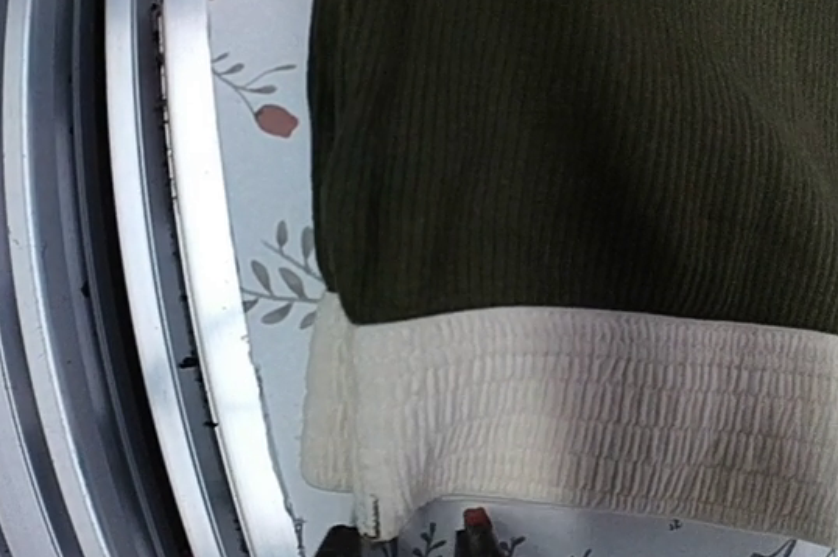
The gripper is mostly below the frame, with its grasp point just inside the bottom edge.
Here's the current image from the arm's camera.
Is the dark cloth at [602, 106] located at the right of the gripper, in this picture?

Yep

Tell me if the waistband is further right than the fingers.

Yep

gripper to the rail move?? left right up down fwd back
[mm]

48 millimeters left, 34 millimeters up and 39 millimeters forward

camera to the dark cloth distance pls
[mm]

79 millimeters

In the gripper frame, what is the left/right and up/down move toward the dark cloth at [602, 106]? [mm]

31 millimeters right and 78 millimeters up

